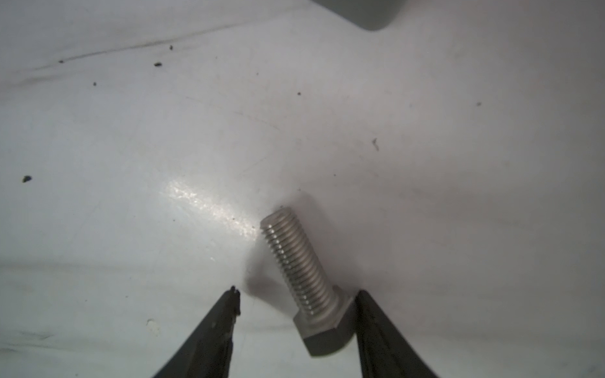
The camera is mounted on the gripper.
The estimated depth of point (71, 119) from the camera is 9.5 cm.
The estimated depth of point (252, 174) from the camera is 9.1 cm.
The estimated depth of point (361, 310) from the camera is 8.9 cm.
The estimated depth of point (314, 86) from the camera is 8.0 cm.
The estimated depth of point (423, 147) from the camera is 8.1 cm.
The estimated depth of point (362, 93) from the camera is 7.8 cm.
In this image, the depth of point (58, 93) is roughly 9.3 cm.
